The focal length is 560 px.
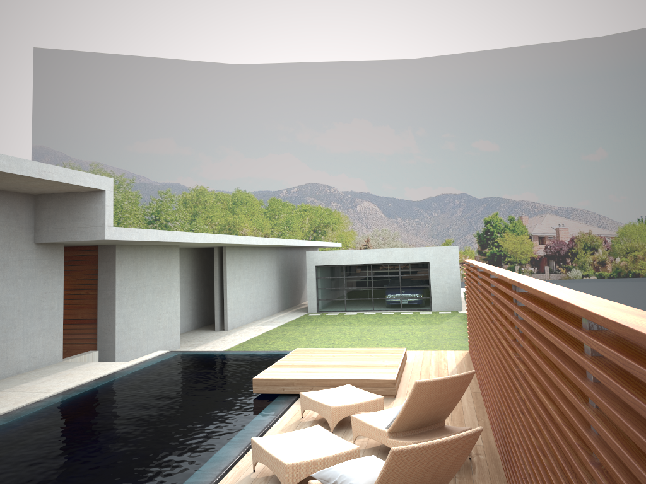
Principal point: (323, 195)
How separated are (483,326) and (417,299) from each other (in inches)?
727

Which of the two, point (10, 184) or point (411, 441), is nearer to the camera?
point (411, 441)

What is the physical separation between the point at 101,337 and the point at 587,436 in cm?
1298

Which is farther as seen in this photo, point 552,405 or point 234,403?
point 234,403

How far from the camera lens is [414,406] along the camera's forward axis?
4.98 metres

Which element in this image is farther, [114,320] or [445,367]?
[114,320]

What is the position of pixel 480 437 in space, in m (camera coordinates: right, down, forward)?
(1.63, 2.51, 5.77)

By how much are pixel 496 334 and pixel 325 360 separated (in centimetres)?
430

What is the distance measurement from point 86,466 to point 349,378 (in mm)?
3472

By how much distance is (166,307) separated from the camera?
609 inches

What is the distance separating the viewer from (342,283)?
25.2 m

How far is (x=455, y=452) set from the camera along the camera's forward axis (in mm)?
3464

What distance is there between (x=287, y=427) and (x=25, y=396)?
4513 mm

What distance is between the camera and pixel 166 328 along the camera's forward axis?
606 inches

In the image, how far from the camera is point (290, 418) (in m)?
6.66

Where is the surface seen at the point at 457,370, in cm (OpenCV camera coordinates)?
(218, 283, 901)

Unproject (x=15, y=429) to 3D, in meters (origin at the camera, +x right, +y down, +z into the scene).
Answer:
(-3.68, 2.81, 6.67)

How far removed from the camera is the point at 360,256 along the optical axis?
25025 mm

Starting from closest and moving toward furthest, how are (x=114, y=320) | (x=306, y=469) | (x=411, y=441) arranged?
1. (x=306, y=469)
2. (x=411, y=441)
3. (x=114, y=320)

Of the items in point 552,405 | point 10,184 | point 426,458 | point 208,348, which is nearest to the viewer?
point 552,405

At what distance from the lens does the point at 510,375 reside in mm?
3950

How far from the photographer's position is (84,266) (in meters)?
13.6

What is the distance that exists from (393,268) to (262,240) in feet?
25.4
